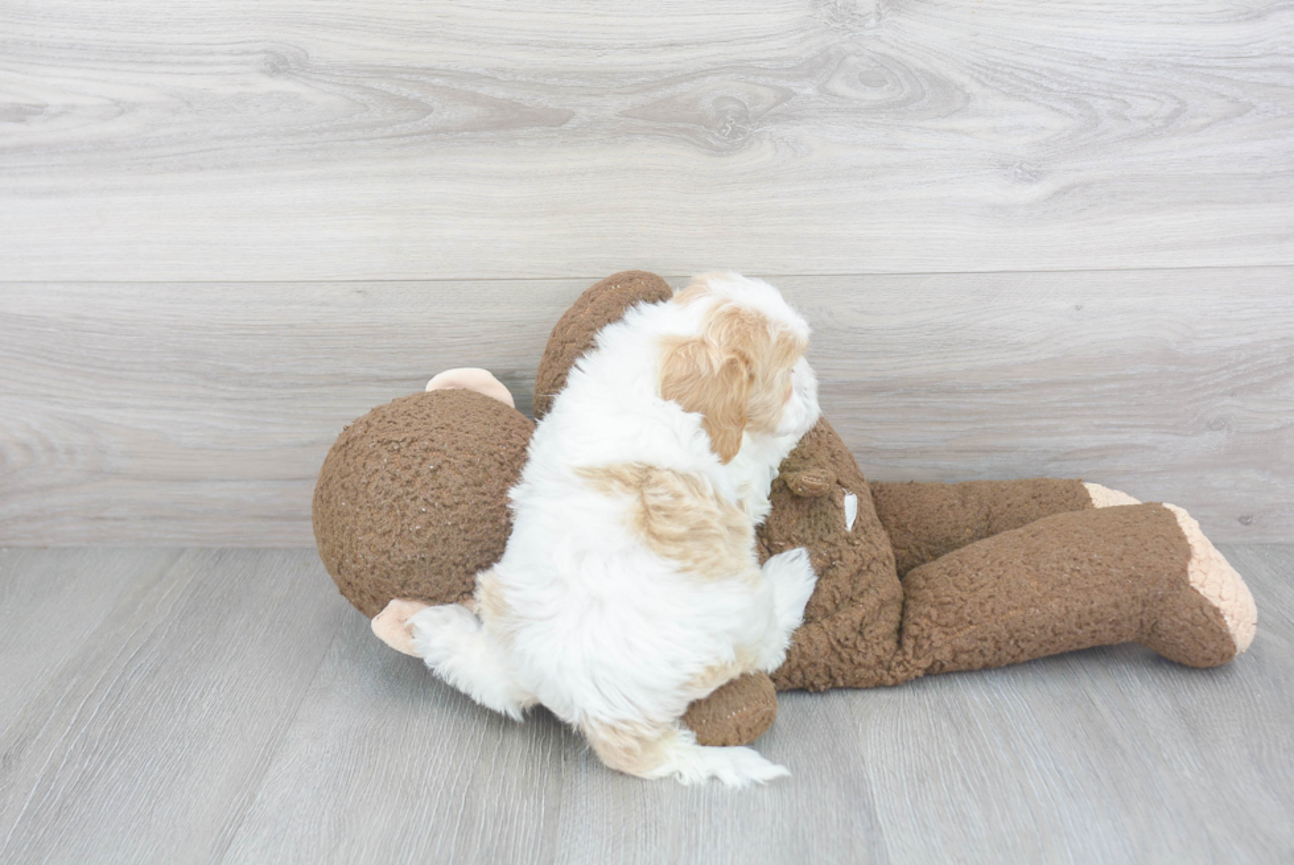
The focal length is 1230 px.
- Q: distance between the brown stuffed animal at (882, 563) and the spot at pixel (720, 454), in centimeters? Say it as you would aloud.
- Fifteen centimetres
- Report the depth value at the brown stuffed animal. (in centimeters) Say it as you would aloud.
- Seventy-five centimetres
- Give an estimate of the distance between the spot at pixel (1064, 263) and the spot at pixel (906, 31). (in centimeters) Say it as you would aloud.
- Nineteen centimetres
